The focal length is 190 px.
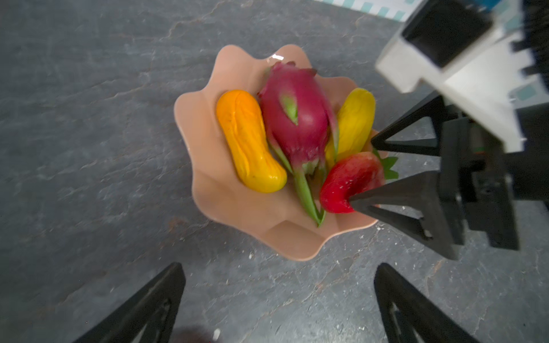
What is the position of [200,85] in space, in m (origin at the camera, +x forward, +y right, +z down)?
(0.285, -0.115, -0.111)

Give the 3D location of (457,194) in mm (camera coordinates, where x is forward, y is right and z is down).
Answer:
(116, 109, 16)

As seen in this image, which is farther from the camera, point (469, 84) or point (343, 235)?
point (343, 235)

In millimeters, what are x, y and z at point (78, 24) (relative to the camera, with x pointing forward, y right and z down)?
(265, -276, -182)

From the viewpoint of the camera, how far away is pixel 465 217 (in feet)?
0.397

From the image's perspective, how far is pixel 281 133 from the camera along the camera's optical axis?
0.221 metres

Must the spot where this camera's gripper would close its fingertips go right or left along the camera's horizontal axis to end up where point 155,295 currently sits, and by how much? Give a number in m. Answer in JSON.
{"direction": "left", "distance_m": 0.044}

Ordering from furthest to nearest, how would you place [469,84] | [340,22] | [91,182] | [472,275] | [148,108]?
[340,22]
[472,275]
[148,108]
[91,182]
[469,84]

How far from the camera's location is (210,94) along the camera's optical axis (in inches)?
8.99

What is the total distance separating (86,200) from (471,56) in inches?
12.82

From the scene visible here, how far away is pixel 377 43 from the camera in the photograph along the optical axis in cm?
46.5

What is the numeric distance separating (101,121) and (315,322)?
0.332 metres

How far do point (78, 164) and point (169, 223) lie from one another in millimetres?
113

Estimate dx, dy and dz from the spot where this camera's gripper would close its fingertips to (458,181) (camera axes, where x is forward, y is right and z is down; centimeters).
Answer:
(2.7, 11.5, -4.2)

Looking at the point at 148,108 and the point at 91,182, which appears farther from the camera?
the point at 148,108

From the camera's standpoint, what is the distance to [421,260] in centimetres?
28.2

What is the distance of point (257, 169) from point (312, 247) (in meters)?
0.092

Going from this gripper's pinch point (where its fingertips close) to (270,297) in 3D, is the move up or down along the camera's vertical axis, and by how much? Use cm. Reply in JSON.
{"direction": "down", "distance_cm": 8.5}

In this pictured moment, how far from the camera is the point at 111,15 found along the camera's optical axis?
0.937ft

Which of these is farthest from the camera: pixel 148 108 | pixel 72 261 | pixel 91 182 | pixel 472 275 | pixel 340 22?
pixel 340 22

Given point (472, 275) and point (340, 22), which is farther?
point (340, 22)

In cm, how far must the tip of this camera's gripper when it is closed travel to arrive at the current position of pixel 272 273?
14.2

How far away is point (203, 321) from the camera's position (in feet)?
0.619

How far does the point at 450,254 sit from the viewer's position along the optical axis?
0.143m

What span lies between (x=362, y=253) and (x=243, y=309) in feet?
0.545

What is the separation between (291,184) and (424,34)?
182mm

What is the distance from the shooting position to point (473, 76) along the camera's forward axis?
104 mm
